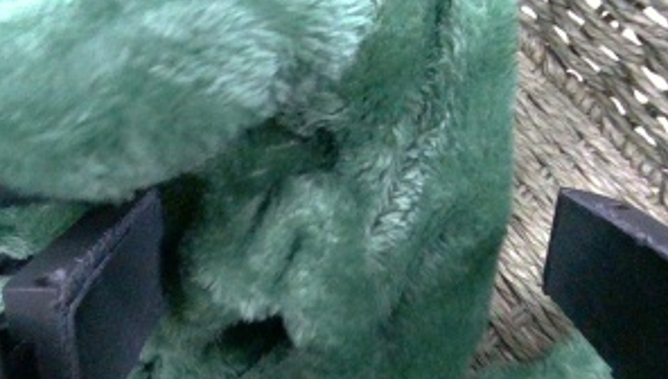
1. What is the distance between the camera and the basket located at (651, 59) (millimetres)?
Its depth is about 127 millimetres.
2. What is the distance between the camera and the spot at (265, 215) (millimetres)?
Its depth is about 81 millimetres.
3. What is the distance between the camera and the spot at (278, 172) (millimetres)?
Its depth is about 81 millimetres.
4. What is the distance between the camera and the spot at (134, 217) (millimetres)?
Its depth is about 77 millimetres.
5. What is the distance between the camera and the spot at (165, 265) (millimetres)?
Its depth is about 88 millimetres.
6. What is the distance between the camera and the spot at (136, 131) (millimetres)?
Its depth is about 67 millimetres.
